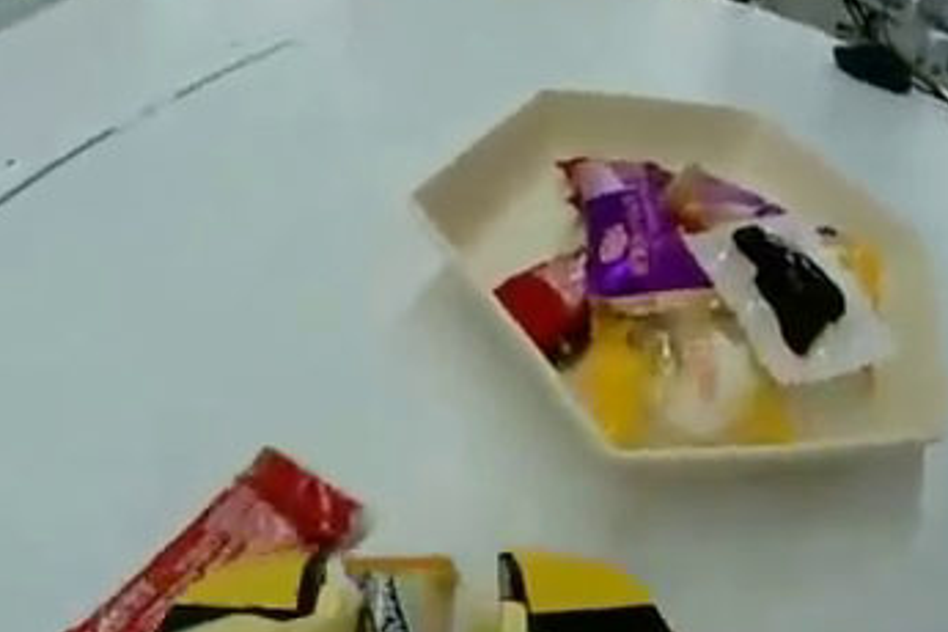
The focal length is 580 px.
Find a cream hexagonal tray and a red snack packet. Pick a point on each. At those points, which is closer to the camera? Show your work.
Cream hexagonal tray: pixel (498, 207), depth ≈ 22.9 cm
Red snack packet: pixel (545, 295), depth ≈ 18.1 cm
Compare the depths: 18.1 < 22.9
Closer: red snack packet
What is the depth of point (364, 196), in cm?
25.5
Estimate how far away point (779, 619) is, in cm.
11.6
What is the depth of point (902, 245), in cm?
18.3
